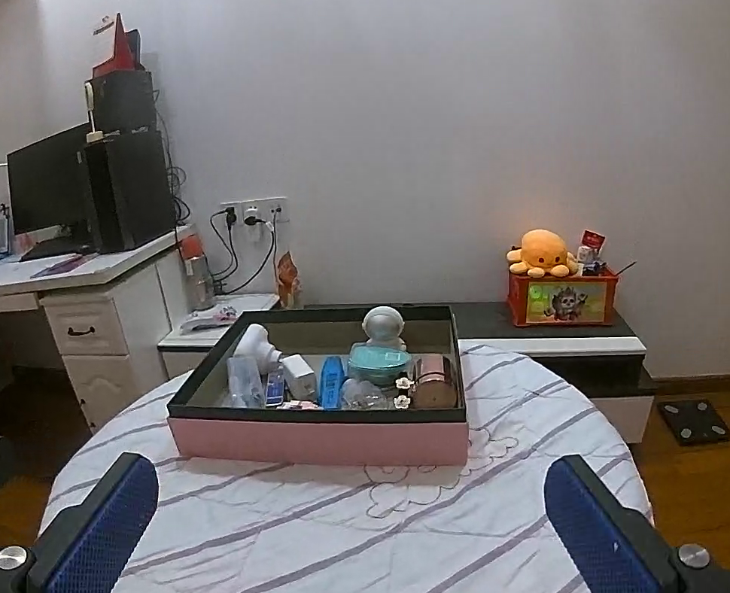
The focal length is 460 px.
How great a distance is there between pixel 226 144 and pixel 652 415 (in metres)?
1.83

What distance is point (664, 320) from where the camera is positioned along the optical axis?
58.45 inches

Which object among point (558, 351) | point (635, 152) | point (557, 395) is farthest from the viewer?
point (635, 152)

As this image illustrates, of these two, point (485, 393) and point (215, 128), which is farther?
point (215, 128)

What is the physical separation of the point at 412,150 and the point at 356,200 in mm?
249

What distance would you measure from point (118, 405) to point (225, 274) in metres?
0.62

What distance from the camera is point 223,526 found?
33.3 centimetres

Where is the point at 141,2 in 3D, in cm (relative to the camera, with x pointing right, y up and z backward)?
(-81.3, 111.9, -133.7)

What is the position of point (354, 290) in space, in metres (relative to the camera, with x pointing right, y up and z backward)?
(-0.035, 0.022, -1.621)

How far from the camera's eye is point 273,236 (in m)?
1.59

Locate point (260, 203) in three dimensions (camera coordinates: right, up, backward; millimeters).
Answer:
(-358, 324, -1561)

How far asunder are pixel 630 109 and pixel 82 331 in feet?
6.12

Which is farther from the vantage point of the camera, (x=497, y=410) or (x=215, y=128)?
(x=215, y=128)

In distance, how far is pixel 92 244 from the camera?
4.703 feet

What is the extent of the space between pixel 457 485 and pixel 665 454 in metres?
1.35

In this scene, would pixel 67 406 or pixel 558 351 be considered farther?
pixel 67 406

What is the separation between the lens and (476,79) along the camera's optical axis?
1326mm

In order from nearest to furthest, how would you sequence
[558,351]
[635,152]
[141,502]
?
[141,502], [558,351], [635,152]

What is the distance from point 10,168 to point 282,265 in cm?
127.9

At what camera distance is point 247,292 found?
167.1cm

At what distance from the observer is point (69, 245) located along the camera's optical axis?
149.2cm

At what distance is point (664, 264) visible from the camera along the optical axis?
1.42 meters

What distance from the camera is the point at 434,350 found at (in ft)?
1.94
